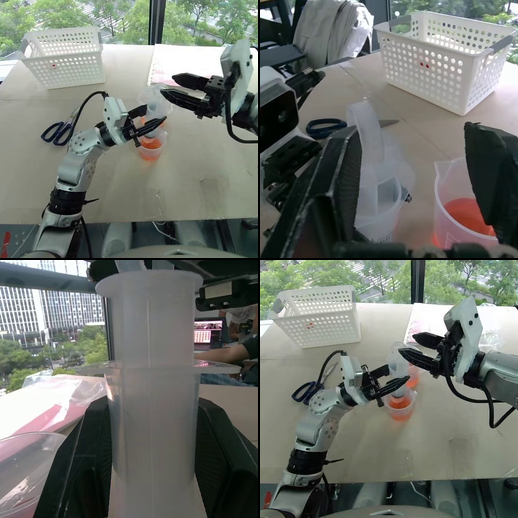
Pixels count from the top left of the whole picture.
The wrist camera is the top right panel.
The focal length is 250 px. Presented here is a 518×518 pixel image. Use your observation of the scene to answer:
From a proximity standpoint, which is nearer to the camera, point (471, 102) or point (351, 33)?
point (471, 102)

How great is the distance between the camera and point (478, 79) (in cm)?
48.0

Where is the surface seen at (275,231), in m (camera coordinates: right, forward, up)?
(-0.028, 0.060, -0.025)

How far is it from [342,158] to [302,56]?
1.160 meters

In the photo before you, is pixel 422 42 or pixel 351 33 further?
pixel 351 33

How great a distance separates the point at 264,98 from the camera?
0.528ft

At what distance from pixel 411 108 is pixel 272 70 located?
0.386 meters

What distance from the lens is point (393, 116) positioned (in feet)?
1.698

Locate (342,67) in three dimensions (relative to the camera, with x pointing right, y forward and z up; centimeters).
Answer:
(-14.1, 71.7, 18.4)

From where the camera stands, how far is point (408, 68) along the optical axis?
54.7cm

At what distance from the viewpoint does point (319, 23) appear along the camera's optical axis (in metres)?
1.066

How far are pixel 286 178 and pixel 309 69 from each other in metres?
0.091

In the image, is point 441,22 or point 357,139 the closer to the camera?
point 357,139

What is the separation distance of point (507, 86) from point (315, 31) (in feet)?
2.840

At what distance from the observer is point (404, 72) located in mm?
569

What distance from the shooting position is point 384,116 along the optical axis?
1.702 ft

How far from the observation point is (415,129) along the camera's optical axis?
1.581 ft
